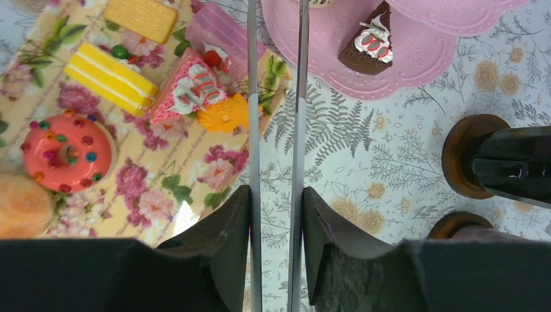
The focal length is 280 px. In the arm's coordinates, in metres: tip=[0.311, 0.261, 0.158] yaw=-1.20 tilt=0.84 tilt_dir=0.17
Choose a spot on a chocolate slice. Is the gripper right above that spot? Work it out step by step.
Chocolate slice: at (373, 46)
Going straight down, the gripper lands at: (248, 169)
Offset right in the picture: about 0.119 m
Offset up in the picture: about 0.121 m
Picture right, in the arm's axes = (cos(yaw), sin(yaw)) = (cos(-1.20), sin(-1.20)) = (0.362, -0.932)
Picture up, in the arm's axes = (-sin(yaw), cos(yaw)) = (0.932, 0.362)
Move = offset right * picture right + offset up * picture up = 0.119 * (0.362, -0.932) + 0.121 * (0.932, 0.362) = (0.156, -0.067) m
Target = tip + move = (0.311, 0.261) + (0.156, -0.067) = (0.467, 0.194) m
Distance to move = sqrt(0.156^2 + (-0.067)^2) = 0.170 m
Lined up (within 0.02 m)? 0.170 >= 0.02, so no
